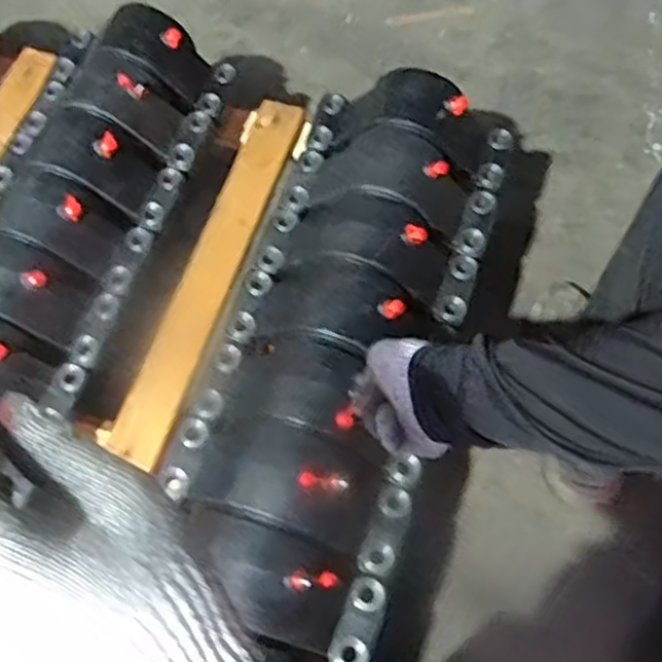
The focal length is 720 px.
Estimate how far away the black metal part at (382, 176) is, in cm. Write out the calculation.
Opposite edges: (313, 177), (466, 207)
Actual size ≈ 17.1 cm
Size in the image = sqrt((466 - 313)^2 + (207 - 177)^2) = 156 px
Distance = focal length * actual size / size in the image = 720 * 17.1 / 156 = 78.9 cm
